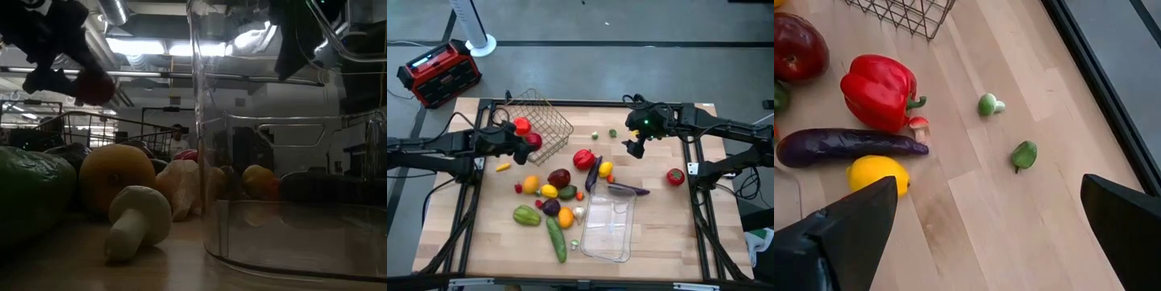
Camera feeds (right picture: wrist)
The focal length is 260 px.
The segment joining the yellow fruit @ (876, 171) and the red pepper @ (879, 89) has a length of 87 mm.
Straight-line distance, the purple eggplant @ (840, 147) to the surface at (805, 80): 98 mm.
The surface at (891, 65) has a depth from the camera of 283 mm.
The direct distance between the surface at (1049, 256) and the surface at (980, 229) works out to 90 mm.
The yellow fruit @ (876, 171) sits 276 mm from the camera.
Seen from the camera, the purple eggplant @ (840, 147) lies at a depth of 286 mm.
